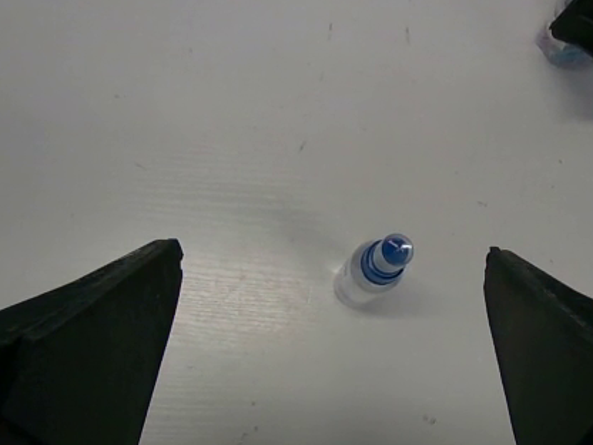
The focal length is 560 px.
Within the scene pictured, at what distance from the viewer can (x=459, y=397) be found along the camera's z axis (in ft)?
1.245

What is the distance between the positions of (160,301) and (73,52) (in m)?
0.346

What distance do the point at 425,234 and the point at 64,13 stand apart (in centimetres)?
31.9

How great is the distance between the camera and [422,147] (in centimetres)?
42.1

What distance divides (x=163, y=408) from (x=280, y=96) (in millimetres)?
232

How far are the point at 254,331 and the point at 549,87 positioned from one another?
30.4cm

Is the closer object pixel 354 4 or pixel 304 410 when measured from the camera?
pixel 304 410

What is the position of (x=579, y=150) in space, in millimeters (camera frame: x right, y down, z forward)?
(227, -57, 426)

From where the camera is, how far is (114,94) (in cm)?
42.0

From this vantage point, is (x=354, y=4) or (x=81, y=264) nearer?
(x=81, y=264)

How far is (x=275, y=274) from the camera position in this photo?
394 mm

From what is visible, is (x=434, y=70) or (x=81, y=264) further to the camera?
(x=434, y=70)

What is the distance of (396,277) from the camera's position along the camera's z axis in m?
0.294

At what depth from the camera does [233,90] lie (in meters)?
0.424

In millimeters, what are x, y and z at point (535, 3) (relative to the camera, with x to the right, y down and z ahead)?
(206, -189, 457)

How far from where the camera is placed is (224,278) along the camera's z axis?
392mm

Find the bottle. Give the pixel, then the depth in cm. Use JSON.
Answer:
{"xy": [377, 268], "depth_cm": 28.9}

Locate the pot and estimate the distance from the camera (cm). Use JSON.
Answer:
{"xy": [562, 52], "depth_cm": 43.6}

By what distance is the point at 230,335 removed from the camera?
38.3 cm
